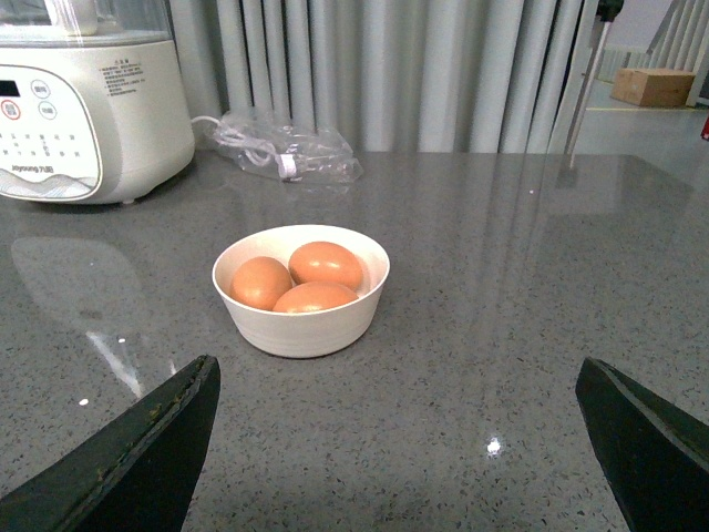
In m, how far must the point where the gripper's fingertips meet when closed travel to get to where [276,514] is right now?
0.140

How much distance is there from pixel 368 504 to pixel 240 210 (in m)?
0.371

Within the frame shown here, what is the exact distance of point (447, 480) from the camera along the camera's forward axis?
0.214 m

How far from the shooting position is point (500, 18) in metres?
0.610

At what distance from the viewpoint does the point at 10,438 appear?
0.767ft

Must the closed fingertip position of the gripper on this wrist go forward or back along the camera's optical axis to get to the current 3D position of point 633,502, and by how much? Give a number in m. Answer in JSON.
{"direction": "back", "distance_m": 0.017}

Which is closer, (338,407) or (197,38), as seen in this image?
(338,407)

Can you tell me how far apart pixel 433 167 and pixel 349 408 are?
1.498 ft

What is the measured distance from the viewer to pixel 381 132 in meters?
0.704

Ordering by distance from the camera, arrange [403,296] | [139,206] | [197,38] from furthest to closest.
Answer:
[197,38] → [139,206] → [403,296]

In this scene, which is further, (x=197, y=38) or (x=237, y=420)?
(x=197, y=38)

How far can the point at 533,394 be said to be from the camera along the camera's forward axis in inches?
10.30

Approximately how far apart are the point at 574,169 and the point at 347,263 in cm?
45.7

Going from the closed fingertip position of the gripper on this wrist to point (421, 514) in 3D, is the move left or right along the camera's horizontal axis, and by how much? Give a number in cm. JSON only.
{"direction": "right", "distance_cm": 2.2}

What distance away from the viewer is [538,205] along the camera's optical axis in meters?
0.512

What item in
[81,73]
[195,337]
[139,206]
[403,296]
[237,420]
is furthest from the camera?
[139,206]

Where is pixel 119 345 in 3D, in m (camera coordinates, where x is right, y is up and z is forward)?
(-0.161, -0.050, 0.298)

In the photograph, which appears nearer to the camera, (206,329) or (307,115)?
(206,329)

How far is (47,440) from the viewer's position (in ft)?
0.762

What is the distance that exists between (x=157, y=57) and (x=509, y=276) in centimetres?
43.8

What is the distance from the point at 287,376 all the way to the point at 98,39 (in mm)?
382

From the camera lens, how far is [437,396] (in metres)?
0.260

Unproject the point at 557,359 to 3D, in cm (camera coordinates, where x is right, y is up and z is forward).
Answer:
(13.3, -5.8, 28.7)

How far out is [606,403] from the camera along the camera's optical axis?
9.0 cm

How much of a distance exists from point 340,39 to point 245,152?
215mm

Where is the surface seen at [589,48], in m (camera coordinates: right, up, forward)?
(0.342, 0.326, 0.637)

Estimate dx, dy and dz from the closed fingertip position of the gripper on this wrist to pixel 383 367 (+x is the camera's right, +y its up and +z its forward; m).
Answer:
(0.010, -0.038, 0.180)
